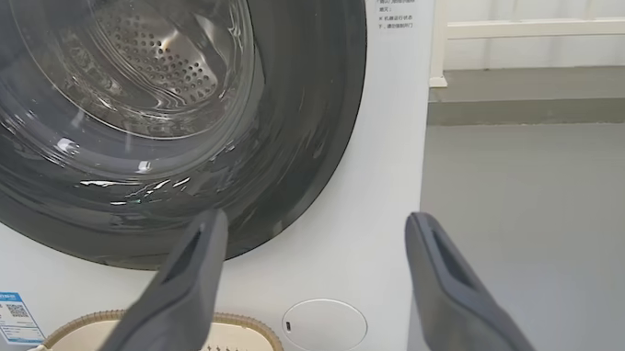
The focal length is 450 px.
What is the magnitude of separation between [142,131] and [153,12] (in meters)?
0.131

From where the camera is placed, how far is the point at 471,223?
0.856m

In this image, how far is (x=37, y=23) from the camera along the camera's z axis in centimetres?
43.1

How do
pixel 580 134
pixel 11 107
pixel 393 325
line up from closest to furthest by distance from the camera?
pixel 11 107
pixel 393 325
pixel 580 134

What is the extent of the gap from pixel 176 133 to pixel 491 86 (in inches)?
39.66

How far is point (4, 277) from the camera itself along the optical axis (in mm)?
563

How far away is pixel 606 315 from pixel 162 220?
621 mm

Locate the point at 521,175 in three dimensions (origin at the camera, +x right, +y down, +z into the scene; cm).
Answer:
(44.3, 0.0, 98.8)

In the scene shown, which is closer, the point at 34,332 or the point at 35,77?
the point at 35,77

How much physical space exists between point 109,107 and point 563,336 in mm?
647

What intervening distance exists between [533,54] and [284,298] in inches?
44.27

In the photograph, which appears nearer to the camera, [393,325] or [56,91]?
[56,91]

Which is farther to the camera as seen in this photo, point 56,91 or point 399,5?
point 56,91

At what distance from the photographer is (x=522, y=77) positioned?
1.289 meters

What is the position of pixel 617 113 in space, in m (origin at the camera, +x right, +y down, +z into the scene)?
(0.772, -0.158, 1.164)

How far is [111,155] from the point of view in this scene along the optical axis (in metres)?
0.485

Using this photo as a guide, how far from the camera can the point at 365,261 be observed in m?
0.507

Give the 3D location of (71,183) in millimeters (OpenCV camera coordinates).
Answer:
(-243, 8, 451)

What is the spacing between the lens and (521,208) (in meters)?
0.889

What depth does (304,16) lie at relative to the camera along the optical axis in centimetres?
33.3

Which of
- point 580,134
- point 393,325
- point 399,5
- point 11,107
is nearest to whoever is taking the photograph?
point 399,5

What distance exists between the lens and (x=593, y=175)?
38.32 inches

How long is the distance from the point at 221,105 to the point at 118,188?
0.133 metres
